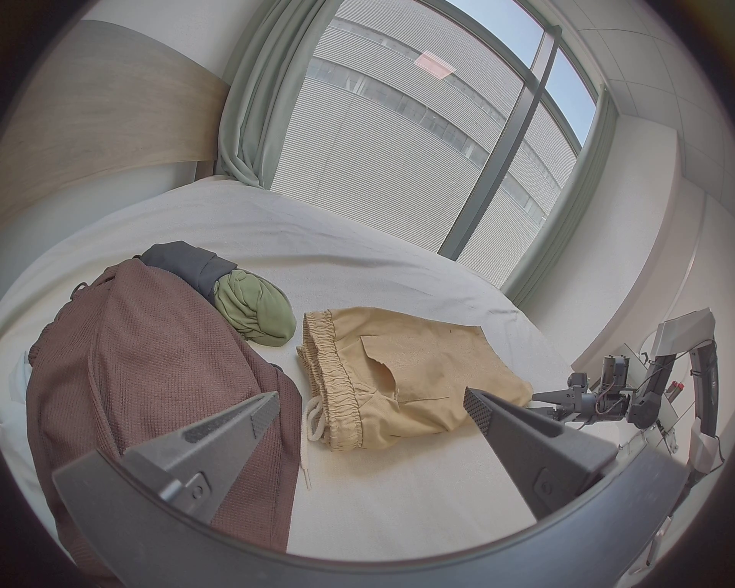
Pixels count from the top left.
<question>quick check: point (497, 217) or point (403, 373) closer to cam?</question>
<answer>Point (403, 373).</answer>
<question>Depth estimate for point (314, 174), please.</question>
<answer>About 1000 mm.</answer>
<question>Does point (343, 148) lie beyond 2000 mm of the camera?</question>
<answer>Nope.</answer>
<question>Q: distance between point (497, 217) and point (225, 263)?</question>
<answer>About 1681 mm.</answer>
<question>What is the Euclidean distance between point (403, 373) and point (391, 268)?</question>
<answer>About 461 mm.</answer>
